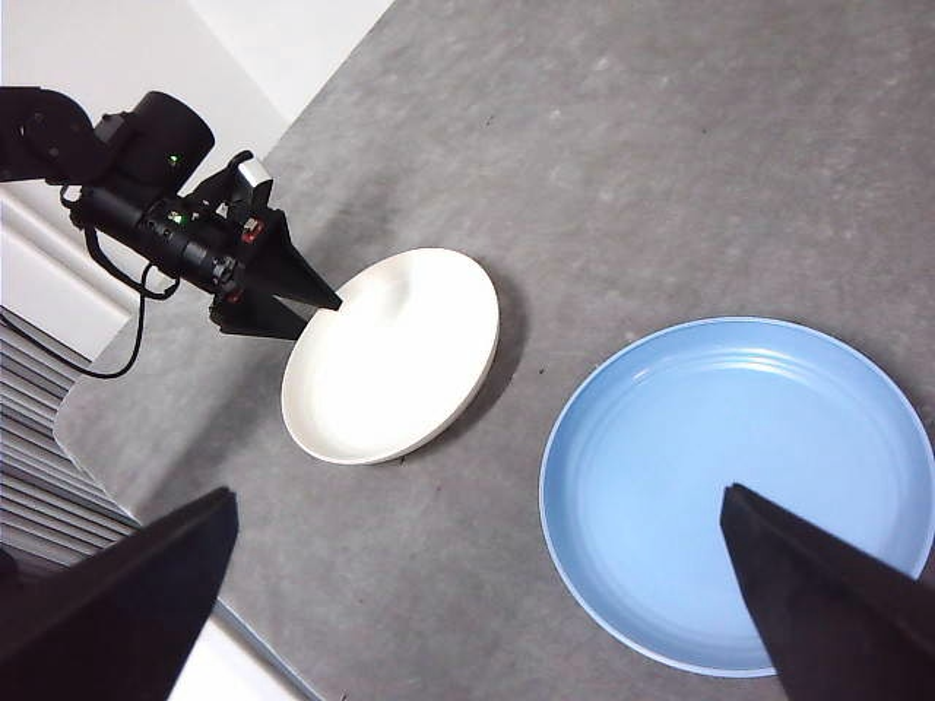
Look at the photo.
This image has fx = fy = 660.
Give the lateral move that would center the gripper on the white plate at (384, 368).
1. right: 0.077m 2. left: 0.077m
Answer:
2.
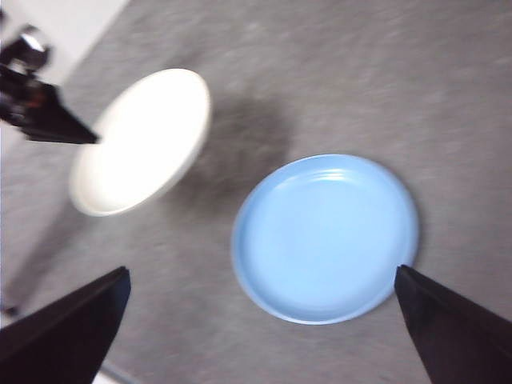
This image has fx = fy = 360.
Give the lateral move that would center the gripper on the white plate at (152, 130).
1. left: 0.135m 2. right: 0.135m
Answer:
1.
